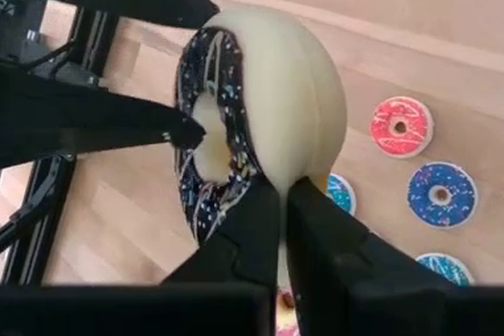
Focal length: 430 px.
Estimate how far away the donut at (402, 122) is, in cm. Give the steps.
Physical span ~ 4.8 cm
Edges: (371, 127), (433, 127)
Span in the image = 433 - 371 = 62 px
Depth = focal length * physical span / span in the image = 430 * 4.8 / 62 = 33.3 cm
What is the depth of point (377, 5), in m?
0.378
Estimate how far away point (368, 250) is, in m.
0.066
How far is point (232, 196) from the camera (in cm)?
11.6
